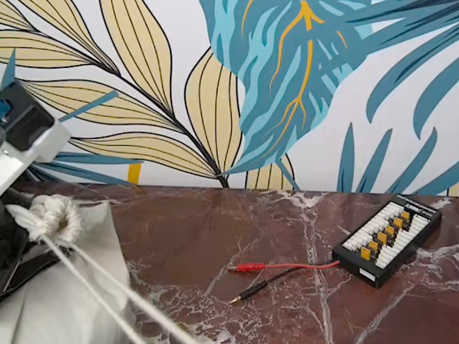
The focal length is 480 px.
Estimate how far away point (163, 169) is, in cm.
75.0
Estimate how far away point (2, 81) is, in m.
0.719
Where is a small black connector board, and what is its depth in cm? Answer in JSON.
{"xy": [386, 241], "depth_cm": 58.4}
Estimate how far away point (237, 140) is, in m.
0.711
